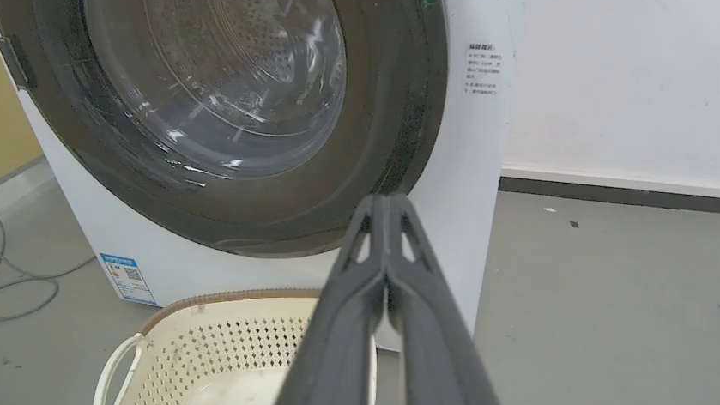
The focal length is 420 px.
1. Distance from camera: which is greater, point [636, 281] or the white washing machine at [474, 136]?
Point [636, 281], by depth.
2. Distance from camera: which is greater, point [436, 50] or the cream perforated basket at [174, 359]?
The cream perforated basket at [174, 359], by depth.
3. Distance from camera: which is greater, point [718, 399] or point [245, 7]?
Point [718, 399], by depth.
4. Distance from camera: which is greater, point [523, 335] or point [221, 70]?
Point [523, 335], by depth.
5. Could you estimate how far point [585, 154] is from the camera? A rough figure will do.
About 36in.
6. Length of the straight line joining point [436, 50] and point [523, 335]? A rough figure will do.
Best guess: 21in.
